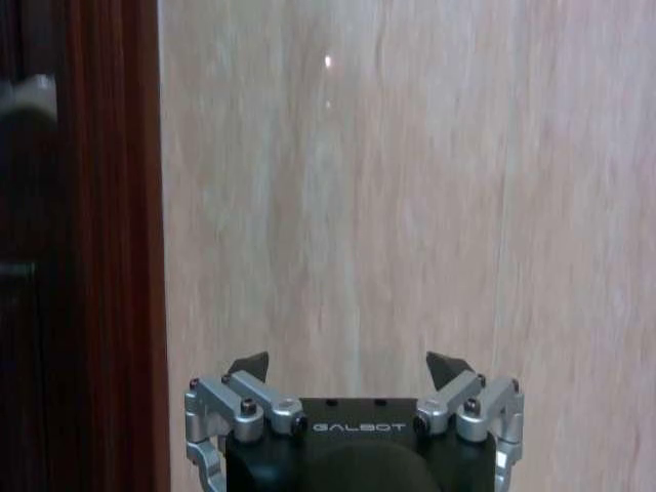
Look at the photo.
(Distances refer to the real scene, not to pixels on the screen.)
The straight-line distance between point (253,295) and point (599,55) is 26.6 centimetres.
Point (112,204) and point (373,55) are 18.5 centimetres apart.
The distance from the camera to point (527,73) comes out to 22.2 centimetres.
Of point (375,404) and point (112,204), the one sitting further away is point (112,204).
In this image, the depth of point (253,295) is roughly 23.7 centimetres.
